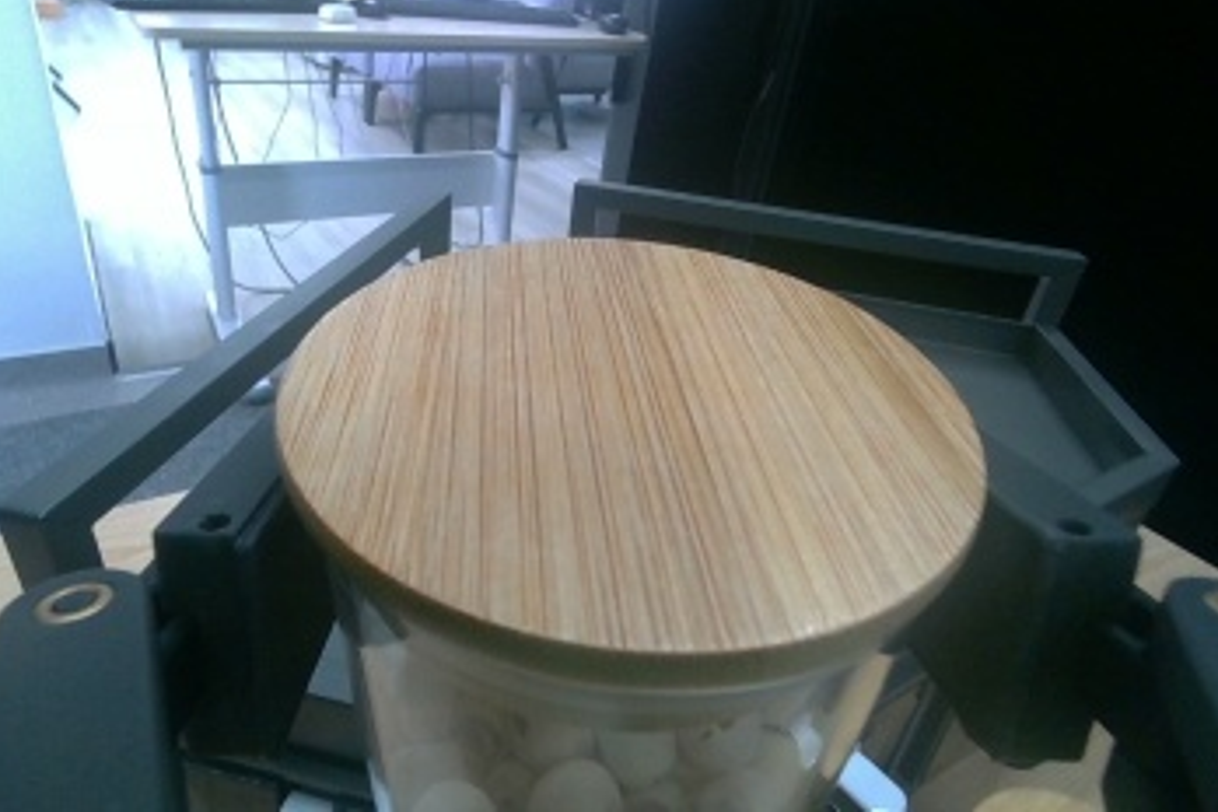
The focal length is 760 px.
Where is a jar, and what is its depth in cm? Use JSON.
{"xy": [621, 747], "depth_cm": 5.5}
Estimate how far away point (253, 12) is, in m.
1.375
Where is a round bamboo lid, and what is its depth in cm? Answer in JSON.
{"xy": [628, 474], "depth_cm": 5.6}
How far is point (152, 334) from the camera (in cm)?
174.1
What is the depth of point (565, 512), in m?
0.053
